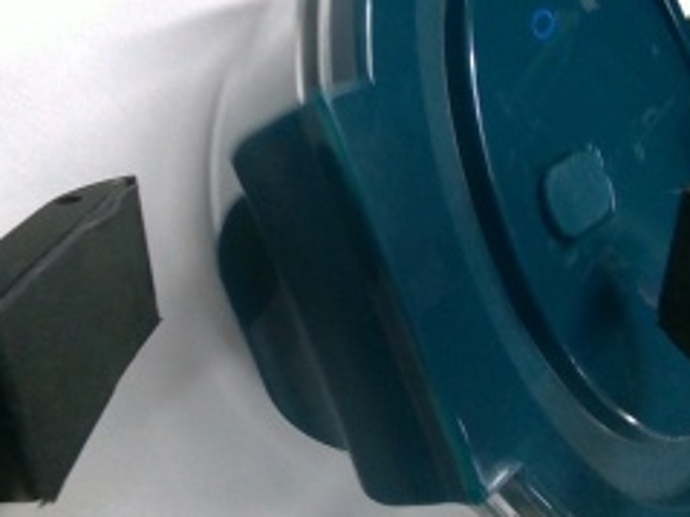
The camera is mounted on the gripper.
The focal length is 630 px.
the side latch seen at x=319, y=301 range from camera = 0.08 metres
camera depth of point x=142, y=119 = 0.13 metres
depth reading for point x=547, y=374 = 0.09 metres
